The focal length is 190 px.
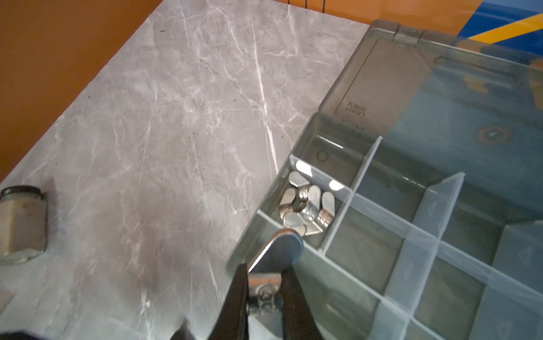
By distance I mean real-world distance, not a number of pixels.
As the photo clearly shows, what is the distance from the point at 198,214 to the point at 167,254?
6.3 centimetres

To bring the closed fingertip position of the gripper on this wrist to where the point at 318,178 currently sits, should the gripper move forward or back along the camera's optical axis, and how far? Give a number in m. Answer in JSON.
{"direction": "forward", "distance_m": 0.115}

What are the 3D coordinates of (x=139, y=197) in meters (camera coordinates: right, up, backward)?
(-0.196, -0.047, -0.296)

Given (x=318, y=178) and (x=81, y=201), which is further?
(x=81, y=201)

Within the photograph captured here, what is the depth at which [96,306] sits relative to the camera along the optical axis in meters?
0.256

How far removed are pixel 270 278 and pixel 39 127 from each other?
56.7cm

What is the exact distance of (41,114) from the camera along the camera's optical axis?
38.4cm

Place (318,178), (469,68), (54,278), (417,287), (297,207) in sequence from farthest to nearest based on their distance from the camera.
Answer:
(54,278) → (469,68) → (297,207) → (318,178) → (417,287)

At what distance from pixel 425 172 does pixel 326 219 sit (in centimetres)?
11.4

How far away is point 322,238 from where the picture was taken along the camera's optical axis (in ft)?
0.734

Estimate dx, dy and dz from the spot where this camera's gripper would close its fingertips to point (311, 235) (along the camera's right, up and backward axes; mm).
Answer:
(56, -27, -131)

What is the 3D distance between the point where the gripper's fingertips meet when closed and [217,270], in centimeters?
17.3

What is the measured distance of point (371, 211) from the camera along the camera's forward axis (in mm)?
196

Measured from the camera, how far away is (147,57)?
401mm

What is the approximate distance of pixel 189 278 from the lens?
24.3 centimetres

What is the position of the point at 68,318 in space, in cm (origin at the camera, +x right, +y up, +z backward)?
(-26.7, -19.5, -25.8)

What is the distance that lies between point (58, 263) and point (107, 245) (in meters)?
0.085

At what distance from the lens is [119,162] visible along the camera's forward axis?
0.325m

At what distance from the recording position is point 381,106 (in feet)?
0.860

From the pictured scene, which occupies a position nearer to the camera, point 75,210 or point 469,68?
point 469,68

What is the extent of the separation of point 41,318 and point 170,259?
204mm

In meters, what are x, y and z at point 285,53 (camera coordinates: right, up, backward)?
(0.035, 0.181, -0.331)

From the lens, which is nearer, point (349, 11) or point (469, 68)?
point (469, 68)

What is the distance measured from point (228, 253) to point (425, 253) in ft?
0.666

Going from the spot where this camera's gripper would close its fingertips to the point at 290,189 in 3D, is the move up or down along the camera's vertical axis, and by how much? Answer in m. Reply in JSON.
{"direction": "up", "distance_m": 0.023}

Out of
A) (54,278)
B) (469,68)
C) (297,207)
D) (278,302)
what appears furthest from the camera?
(54,278)

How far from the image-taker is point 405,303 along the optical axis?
15.6cm
